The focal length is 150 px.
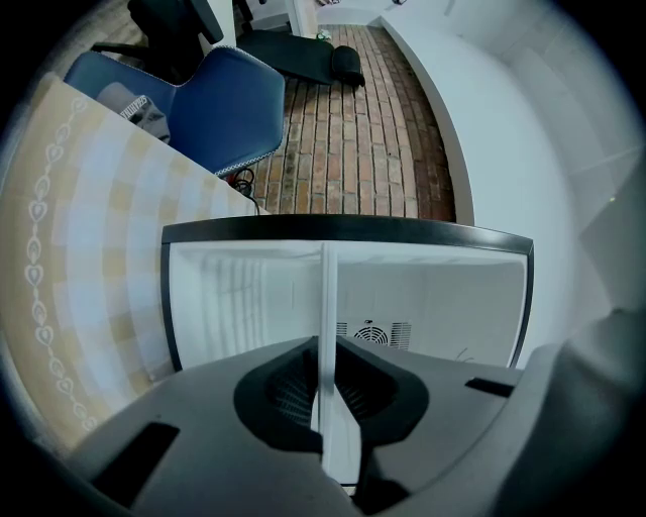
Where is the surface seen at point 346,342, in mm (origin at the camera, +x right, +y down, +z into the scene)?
(14, 53, 90)

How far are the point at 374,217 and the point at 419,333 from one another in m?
0.334

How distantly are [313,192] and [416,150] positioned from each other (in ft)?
1.620

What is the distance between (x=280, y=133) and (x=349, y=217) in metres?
0.420

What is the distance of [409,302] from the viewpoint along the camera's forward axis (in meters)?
0.312

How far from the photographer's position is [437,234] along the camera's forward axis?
0.368ft

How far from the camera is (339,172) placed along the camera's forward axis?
0.542 meters

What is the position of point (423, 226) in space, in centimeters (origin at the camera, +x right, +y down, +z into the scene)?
(8.2, -2.7, 11.2)

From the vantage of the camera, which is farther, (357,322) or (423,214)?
(423,214)

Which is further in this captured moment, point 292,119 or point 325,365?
point 292,119

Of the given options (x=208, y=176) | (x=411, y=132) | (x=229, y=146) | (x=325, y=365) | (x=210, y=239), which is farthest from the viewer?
(x=411, y=132)

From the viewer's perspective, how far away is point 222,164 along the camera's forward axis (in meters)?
0.312

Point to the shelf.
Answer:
(328, 302)

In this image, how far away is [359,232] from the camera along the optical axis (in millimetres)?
115

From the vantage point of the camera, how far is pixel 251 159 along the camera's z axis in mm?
347

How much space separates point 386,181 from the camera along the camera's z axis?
20.95 inches

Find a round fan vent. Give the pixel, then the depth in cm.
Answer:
(370, 332), 31.7 cm

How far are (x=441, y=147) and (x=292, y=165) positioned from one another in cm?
69.2

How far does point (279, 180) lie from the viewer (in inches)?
21.95
